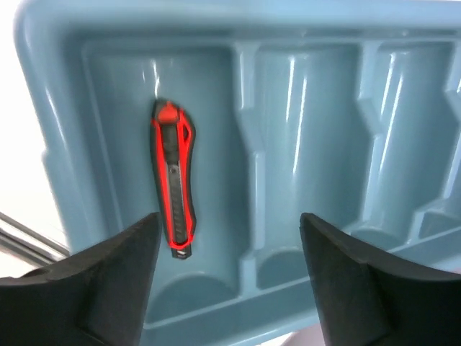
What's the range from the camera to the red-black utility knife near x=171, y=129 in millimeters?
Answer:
Roughly 238 mm
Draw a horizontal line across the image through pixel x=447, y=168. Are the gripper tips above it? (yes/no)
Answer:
No
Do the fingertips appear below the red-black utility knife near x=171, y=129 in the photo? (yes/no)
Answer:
Yes
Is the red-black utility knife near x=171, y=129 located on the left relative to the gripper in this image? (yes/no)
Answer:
Yes
